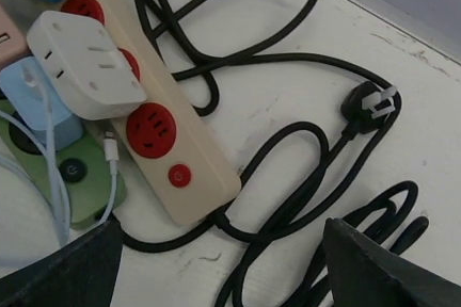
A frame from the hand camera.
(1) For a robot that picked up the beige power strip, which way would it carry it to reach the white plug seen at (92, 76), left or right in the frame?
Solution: left
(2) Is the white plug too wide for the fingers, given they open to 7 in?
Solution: no
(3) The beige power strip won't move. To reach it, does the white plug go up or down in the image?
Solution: down
